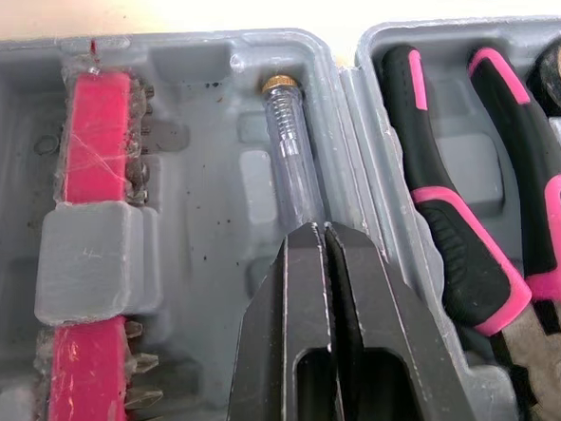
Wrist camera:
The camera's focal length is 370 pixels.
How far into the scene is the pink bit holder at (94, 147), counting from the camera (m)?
~0.100 metres
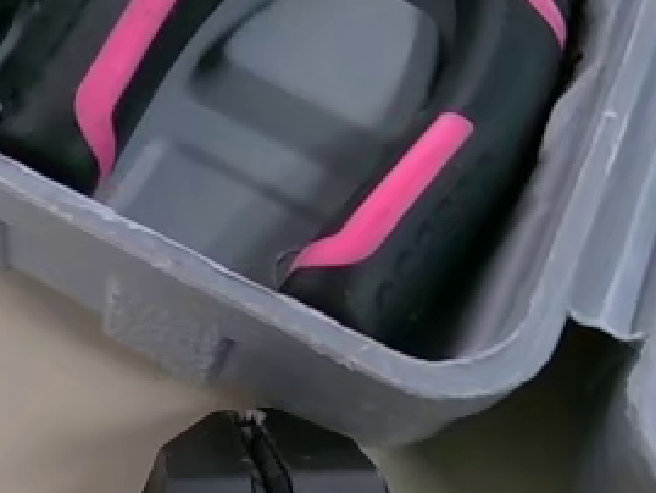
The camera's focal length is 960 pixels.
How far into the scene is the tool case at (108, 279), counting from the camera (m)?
~0.089 metres
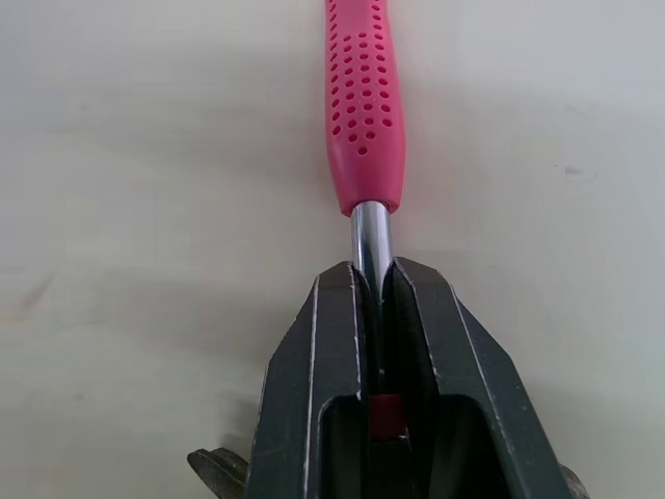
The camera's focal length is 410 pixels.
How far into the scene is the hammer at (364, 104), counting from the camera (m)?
~0.110 metres
